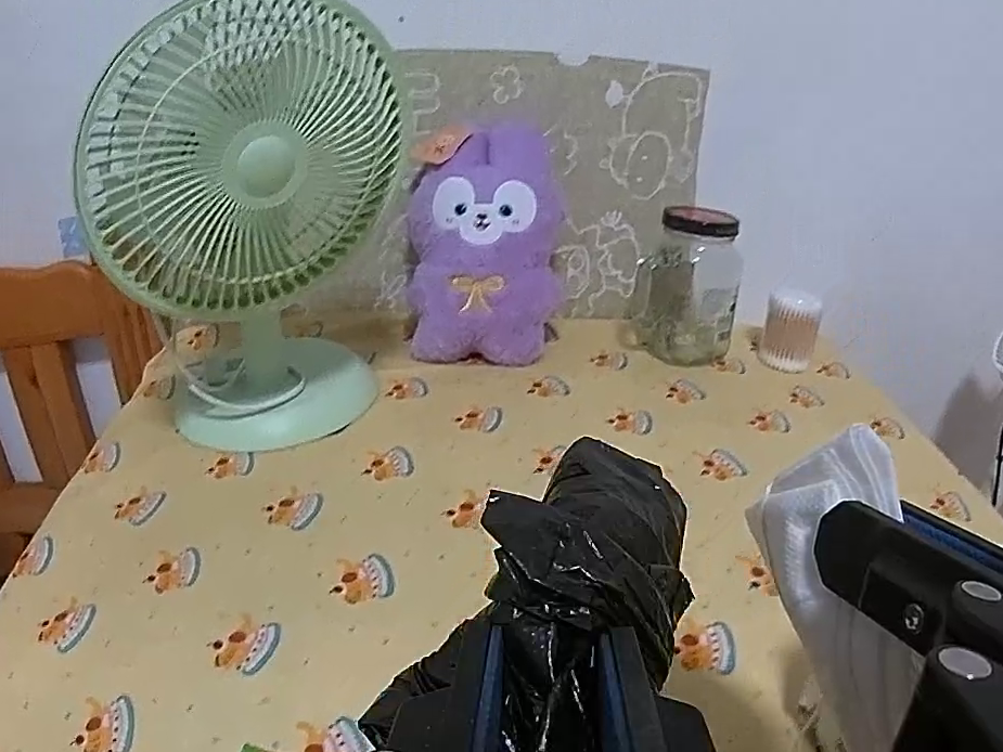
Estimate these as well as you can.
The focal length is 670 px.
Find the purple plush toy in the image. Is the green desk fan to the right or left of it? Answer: left
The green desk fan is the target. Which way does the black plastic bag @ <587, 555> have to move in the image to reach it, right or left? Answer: left
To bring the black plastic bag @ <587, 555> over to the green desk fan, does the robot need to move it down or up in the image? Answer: up
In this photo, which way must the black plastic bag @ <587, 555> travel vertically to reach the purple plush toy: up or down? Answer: up
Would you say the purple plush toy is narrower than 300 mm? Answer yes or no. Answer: yes
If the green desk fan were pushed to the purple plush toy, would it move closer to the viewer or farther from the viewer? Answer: farther
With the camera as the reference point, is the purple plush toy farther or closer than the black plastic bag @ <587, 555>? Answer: farther
